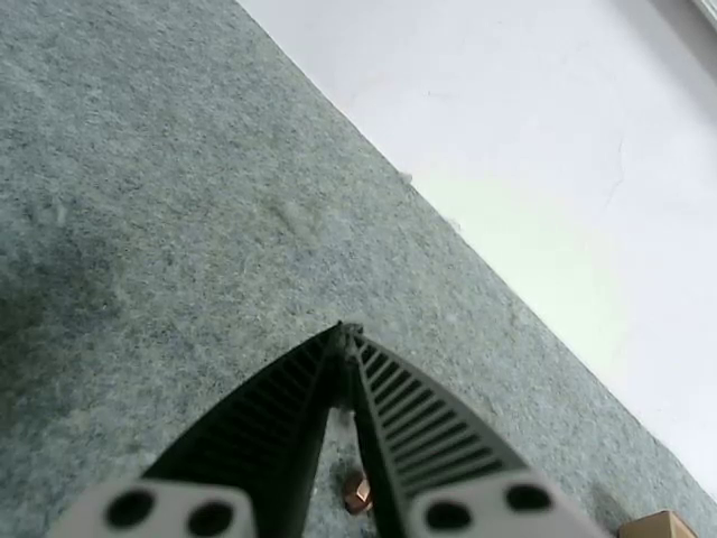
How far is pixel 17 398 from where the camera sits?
167 mm

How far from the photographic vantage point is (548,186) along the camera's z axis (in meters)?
0.423

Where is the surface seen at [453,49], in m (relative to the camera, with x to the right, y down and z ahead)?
(0.074, -0.171, 0.394)

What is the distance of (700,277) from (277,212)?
357mm

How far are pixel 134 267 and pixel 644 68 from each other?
14.32 inches

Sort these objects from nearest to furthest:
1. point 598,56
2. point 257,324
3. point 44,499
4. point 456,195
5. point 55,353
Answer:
point 44,499
point 55,353
point 257,324
point 598,56
point 456,195

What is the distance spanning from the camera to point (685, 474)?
51.0 centimetres

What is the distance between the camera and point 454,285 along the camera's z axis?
0.406 meters

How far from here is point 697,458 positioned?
0.511 metres

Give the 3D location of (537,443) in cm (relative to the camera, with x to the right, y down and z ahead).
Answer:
(12.8, 12.3, 36.1)

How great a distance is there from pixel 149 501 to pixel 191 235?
0.198 metres

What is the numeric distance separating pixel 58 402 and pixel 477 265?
35.6cm

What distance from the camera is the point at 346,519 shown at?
22.5 centimetres

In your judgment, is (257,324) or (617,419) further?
(617,419)

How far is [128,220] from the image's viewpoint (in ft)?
0.769

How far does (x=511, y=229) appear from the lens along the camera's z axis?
0.452 meters

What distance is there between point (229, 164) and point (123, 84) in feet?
0.228

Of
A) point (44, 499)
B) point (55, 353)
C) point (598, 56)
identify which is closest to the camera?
point (44, 499)

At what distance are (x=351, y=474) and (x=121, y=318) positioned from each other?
0.125m

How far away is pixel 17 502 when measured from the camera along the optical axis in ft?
0.499

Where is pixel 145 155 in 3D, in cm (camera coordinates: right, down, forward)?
(-11.1, -6.0, 26.4)

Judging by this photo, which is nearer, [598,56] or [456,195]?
[598,56]

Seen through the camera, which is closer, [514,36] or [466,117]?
[514,36]
